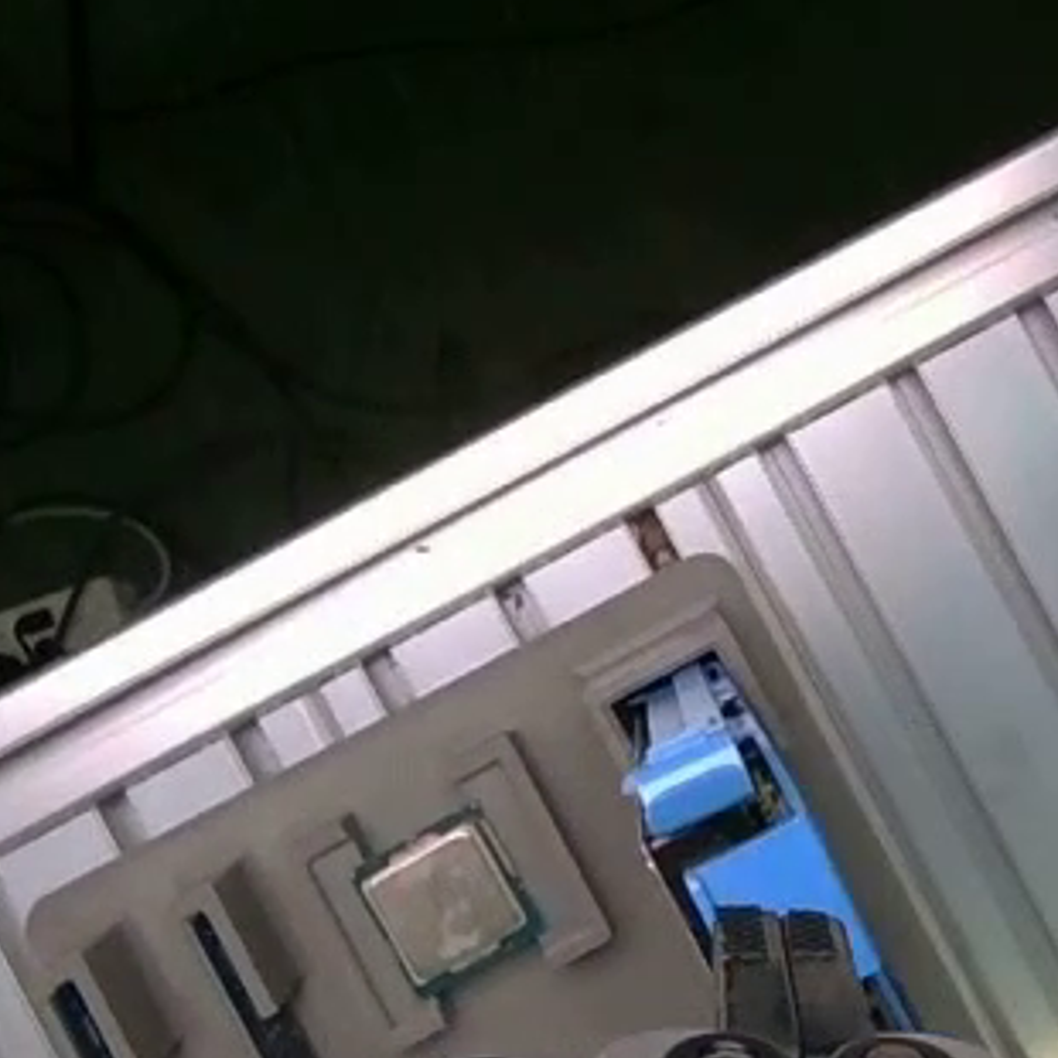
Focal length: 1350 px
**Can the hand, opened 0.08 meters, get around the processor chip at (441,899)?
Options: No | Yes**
Yes

